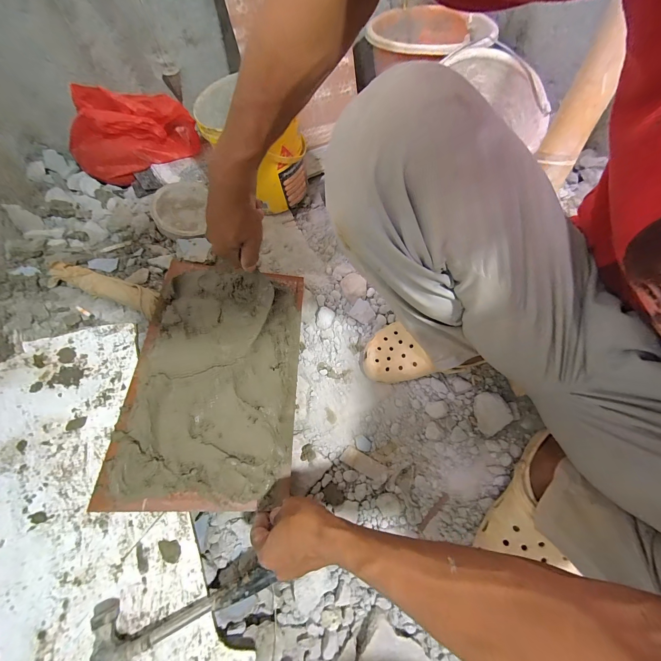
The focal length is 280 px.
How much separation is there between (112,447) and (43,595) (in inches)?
6.44

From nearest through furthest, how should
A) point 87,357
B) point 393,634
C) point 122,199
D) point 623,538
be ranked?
point 623,538 → point 393,634 → point 87,357 → point 122,199

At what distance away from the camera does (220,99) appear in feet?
1.903

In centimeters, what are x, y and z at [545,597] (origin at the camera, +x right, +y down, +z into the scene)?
(13.8, 17.1, 18.2)

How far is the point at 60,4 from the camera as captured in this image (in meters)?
0.551

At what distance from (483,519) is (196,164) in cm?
96.4

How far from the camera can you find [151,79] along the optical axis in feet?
2.297

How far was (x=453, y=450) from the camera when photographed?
19.28 inches

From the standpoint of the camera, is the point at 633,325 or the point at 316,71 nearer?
the point at 633,325

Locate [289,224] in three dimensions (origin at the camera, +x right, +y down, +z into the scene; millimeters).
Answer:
(-96, -252, 673)

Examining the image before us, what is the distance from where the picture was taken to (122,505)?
0.366 metres

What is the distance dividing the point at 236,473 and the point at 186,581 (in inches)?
5.21

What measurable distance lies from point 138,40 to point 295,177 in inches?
18.84

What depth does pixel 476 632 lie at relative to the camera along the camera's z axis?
0.188 meters

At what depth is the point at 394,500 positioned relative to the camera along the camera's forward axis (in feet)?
1.492

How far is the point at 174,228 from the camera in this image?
23.74 inches

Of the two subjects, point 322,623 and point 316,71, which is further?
point 322,623

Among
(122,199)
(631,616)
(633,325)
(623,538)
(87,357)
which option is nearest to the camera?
(631,616)

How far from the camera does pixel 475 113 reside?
0.163 metres

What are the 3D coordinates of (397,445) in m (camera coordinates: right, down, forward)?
(0.117, 0.201, 0.496)

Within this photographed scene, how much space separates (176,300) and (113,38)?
0.627m

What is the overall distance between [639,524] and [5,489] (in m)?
0.710

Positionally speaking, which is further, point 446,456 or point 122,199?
point 122,199
